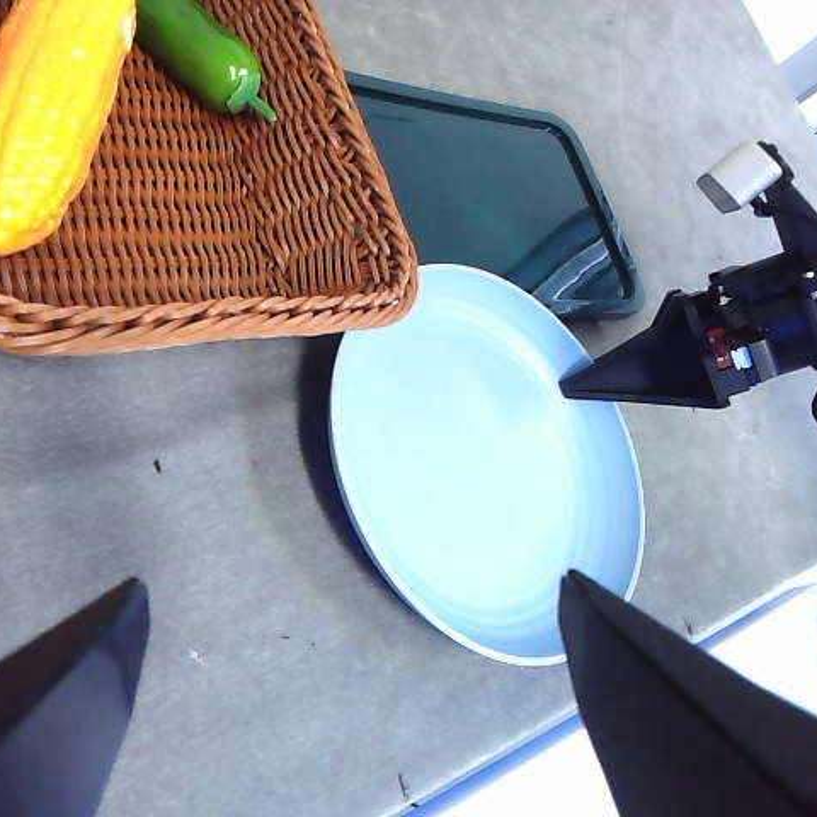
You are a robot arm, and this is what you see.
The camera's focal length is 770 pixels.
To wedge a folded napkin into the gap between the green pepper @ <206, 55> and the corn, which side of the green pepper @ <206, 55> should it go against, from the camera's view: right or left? left
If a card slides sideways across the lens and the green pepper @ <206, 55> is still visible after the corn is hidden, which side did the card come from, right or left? left
